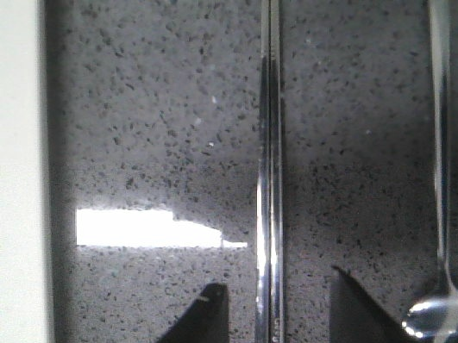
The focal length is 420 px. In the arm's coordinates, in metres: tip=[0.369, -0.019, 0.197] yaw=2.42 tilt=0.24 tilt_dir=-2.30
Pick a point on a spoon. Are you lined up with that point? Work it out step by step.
Spoon: at (443, 319)
Going straight down, the gripper lands at: (281, 245)
Offset right in the image ≈ 0.076 m
Offset up in the image ≈ -0.038 m
Image right, in the arm's axes = (cos(yaw), sin(yaw)) = (cos(2.42), sin(2.42)) = (-0.751, 0.661)
Image up, in the arm's axes = (-sin(yaw), cos(yaw)) = (-0.661, -0.751)
Move = offset right * image right + offset up * image up = 0.076 * (-0.751, 0.661) + (-0.038) * (-0.661, -0.751) = (-0.032, 0.079) m
Target = tip + move = (0.369, -0.019) + (-0.032, 0.079) = (0.337, 0.060) m
Distance to move = sqrt((-0.032)^2 + 0.079^2) = 0.085 m
Lined up (within 0.02 m)? 0.085 >= 0.02, so no
